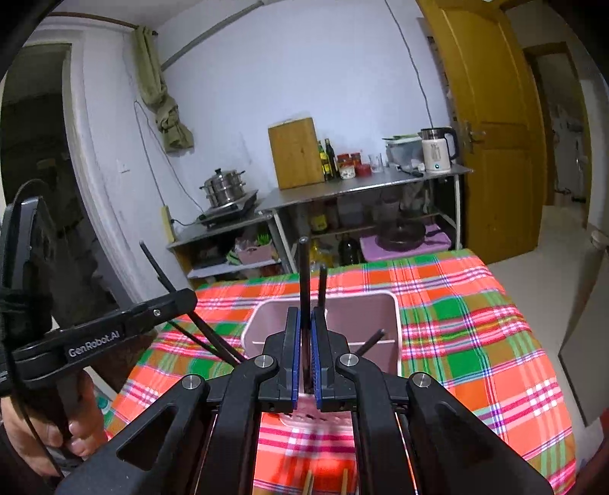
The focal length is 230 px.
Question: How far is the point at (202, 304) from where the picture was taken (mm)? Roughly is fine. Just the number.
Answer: 566

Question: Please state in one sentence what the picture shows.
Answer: The picture shows a black gripper reaching towards a pale pink container and dark sticks on a plaid-covered table in a kitchen area.

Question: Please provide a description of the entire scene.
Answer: A black gripper extends over a table covered with a brightly coloured plaid cloth, on which a pale pink plastic container stands. Behind the table, metal counters against a white wall hold a pot, a wooden board, bottles, jars and a kettle. A yellow-brown door stands open on the right, and a person's hand is visible at the lower left.

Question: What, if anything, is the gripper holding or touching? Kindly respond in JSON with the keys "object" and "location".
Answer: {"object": "dark, slender stick", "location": "between the gripper's fingertips"}

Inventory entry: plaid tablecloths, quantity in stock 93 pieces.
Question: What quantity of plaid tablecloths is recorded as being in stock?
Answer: 93 pieces

